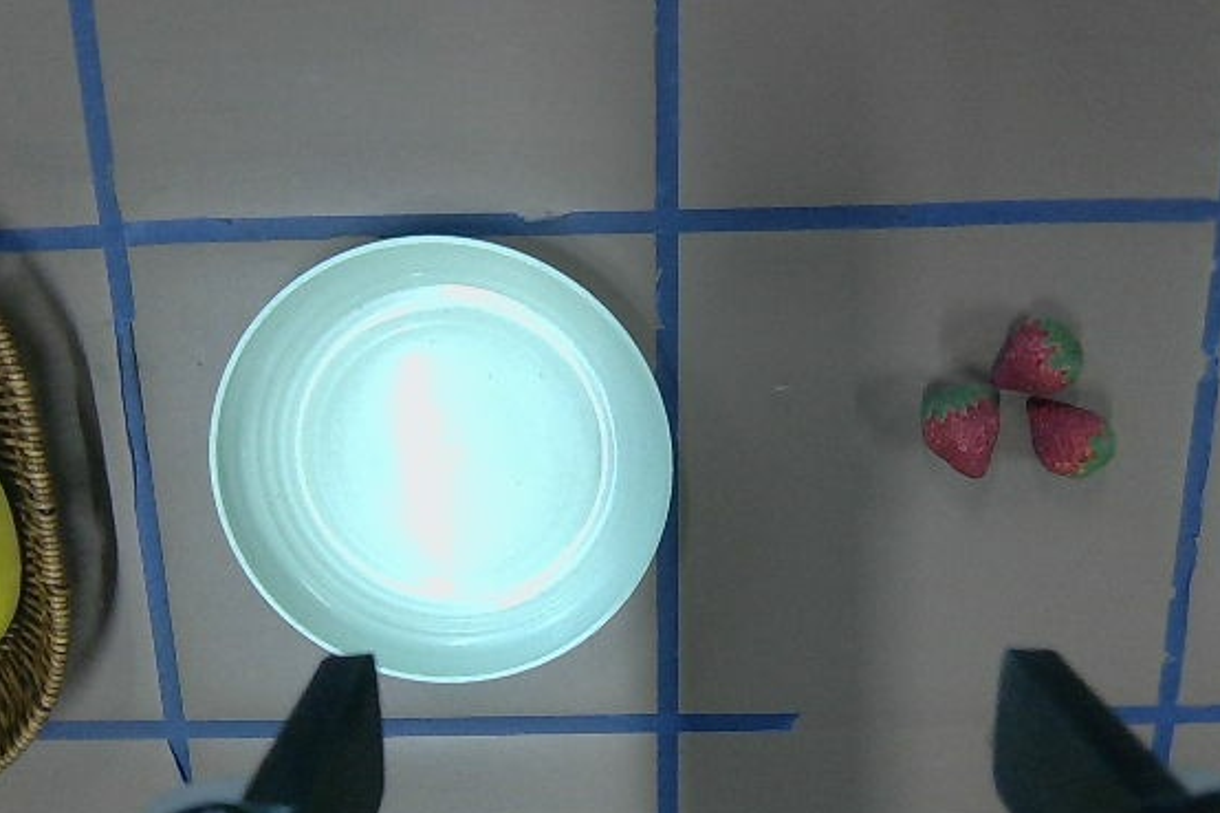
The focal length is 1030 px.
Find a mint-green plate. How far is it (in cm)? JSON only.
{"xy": [441, 457], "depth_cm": 45.9}
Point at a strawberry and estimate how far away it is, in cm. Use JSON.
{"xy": [959, 413], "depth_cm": 43.3}
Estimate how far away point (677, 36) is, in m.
0.42
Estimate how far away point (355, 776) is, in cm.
13.0
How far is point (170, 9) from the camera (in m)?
0.42
